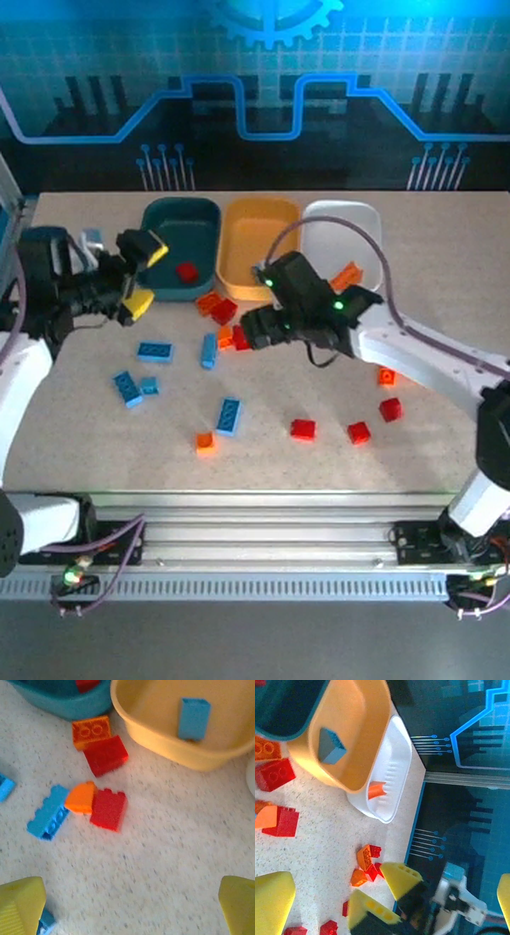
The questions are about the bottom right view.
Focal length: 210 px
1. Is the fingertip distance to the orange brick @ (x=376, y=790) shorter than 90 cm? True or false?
True.
